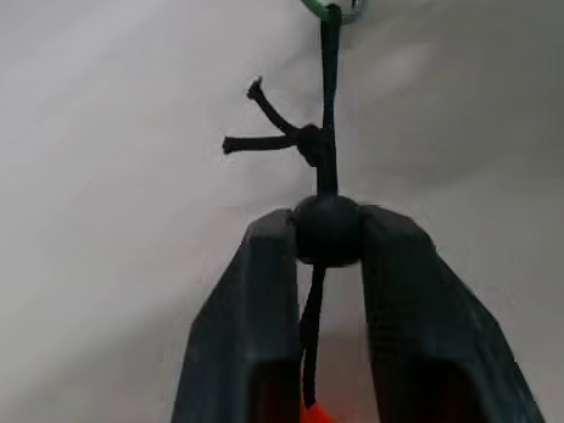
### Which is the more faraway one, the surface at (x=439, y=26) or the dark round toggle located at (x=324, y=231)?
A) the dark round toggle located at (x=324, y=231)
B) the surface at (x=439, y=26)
B) the surface at (x=439, y=26)

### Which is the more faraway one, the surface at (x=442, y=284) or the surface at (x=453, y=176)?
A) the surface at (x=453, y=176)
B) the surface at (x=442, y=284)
A) the surface at (x=453, y=176)

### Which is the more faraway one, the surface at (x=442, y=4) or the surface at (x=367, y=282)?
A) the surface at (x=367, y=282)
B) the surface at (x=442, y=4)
B) the surface at (x=442, y=4)

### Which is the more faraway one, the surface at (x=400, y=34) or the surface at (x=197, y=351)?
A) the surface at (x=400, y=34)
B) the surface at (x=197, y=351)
A) the surface at (x=400, y=34)

